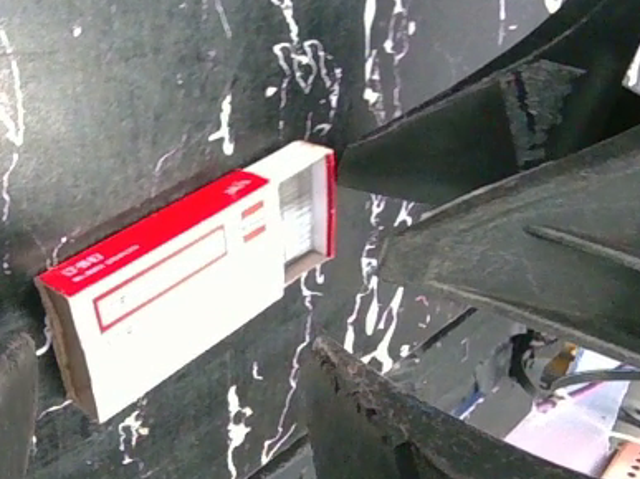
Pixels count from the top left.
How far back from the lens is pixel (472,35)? 28.9 cm.
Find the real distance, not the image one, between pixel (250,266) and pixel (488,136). 9.1 cm.
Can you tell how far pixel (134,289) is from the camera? 16.2 cm.
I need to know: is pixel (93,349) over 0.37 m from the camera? No.
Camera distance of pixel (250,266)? 19.2 cm.
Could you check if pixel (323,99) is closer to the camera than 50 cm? Yes.
